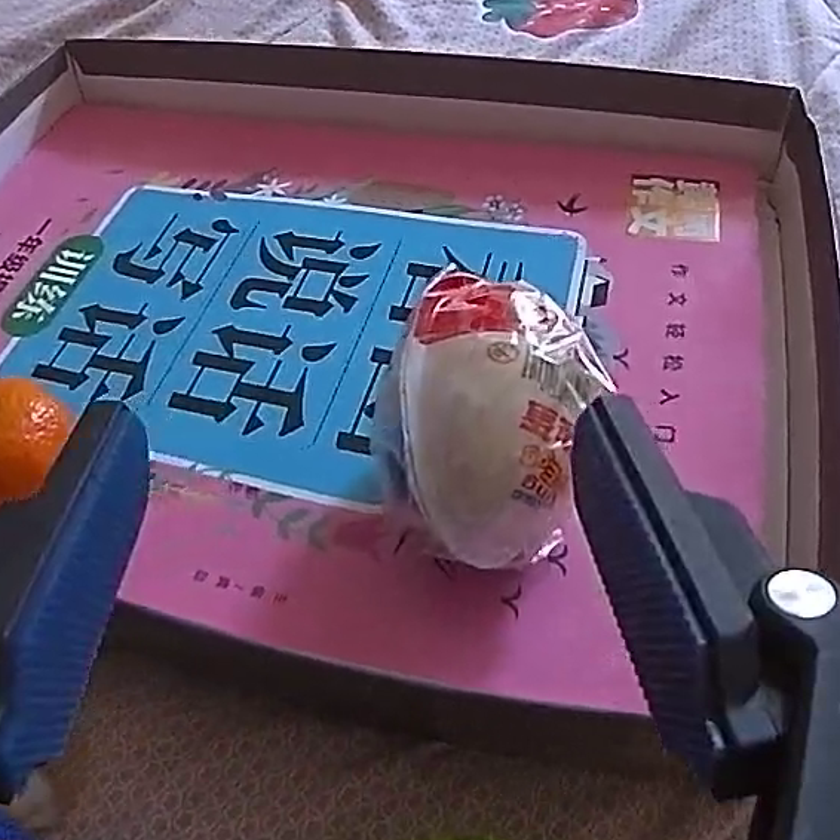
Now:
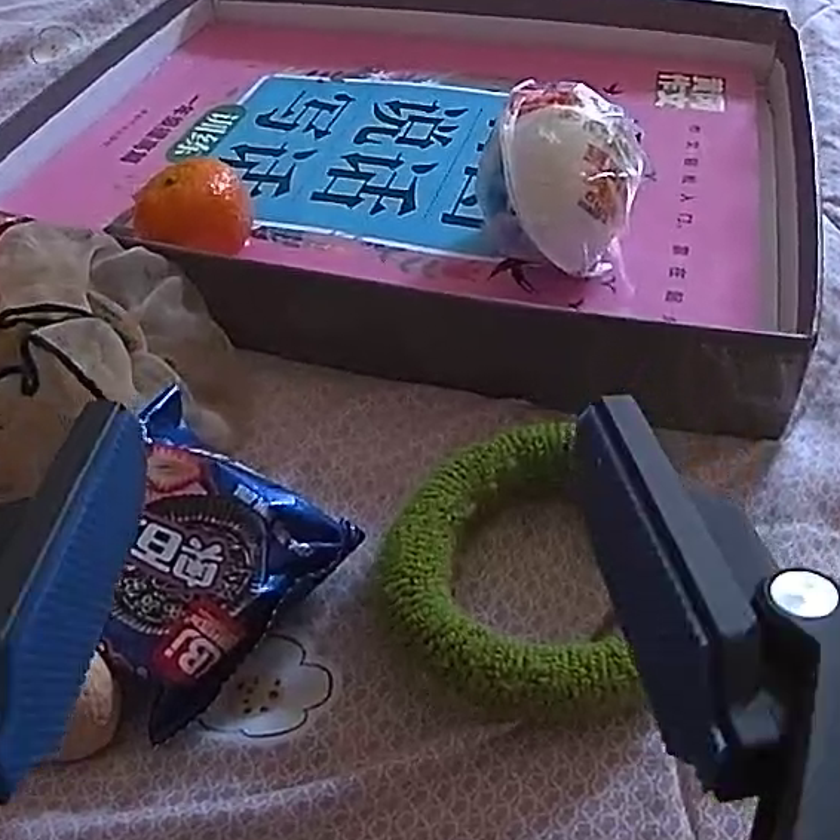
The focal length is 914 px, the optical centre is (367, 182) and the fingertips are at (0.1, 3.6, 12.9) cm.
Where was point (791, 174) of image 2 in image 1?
[810, 359]
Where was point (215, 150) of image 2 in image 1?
[60, 314]
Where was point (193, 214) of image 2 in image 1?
out of view
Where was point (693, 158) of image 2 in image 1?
[678, 322]
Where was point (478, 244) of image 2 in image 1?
[384, 488]
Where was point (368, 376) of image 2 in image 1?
[237, 694]
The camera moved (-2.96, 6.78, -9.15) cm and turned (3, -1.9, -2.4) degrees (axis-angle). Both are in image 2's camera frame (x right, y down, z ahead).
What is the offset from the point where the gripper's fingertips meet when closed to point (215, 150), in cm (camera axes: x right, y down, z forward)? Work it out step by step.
Same point in image 1: (60, 314)
Lens distortion: small
Corrected for the turn = (60, 314) rotated by (-3, 1.9, 2.4) degrees = (85, 349)
Shift in y = 349 - 150 = 199 px
Pixels from centre = 349 - 182 = 167 px
Depth = (focal length * move down - pixels from centre * move ahead) / shift = (914 * 6.78 - 167 * (-9.15)) / 199 = (6196.92 - (-1528.05)) / 199 = 7724.97 / 199 = 38.8 cm
Right of the camera = (x - centre x) * depth / focal length = (215 - 367) * 38.8 / 914 = -6.5 cm
Down from the camera = (y - centre y) * depth / focal length = (150 - 182) * 38.8 / 914 = -1.4 cm
From the fingertips = (right, down, depth) - fingertips = (-6.5, -1.4, 38.8) - (0.1, 3.6, 12.9) = (-6.6, -5.0, 25.9) cm
Would the fingertips close on that exact spot? no
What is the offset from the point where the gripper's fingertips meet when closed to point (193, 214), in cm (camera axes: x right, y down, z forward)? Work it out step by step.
Same point in image 1: out of view, so can't triangulate
Depth by eye ~ 29.2 cm
Right of the camera = (x - centre x) * depth / focal length = (193 - 367) * 29.2 / 914 = -5.6 cm
Down from the camera = (y - centre y) * depth / focal length = (214 - 182) * 29.2 / 914 = 1.0 cm
From the fingertips = (right, down, depth) - fingertips = (-5.6, 1.0, 29.2) - (0.1, 3.6, 12.9) = (-5.7, -2.6, 16.3) cm
Would the fingertips close on that exact spot? no
